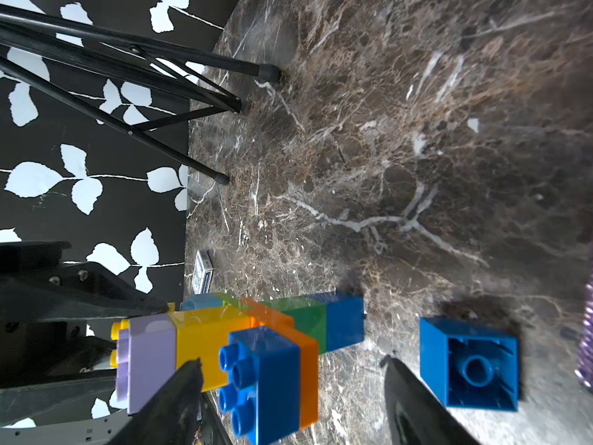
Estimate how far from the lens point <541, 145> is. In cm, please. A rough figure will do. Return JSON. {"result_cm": 12}
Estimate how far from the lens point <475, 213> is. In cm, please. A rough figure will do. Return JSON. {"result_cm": 14}
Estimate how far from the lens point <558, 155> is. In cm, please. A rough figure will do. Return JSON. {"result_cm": 11}
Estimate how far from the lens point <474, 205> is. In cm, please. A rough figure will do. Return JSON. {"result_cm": 14}
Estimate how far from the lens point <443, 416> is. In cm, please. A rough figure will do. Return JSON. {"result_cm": 7}
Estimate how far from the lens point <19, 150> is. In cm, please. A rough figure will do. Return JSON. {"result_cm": 58}
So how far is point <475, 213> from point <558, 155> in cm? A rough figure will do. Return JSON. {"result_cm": 4}
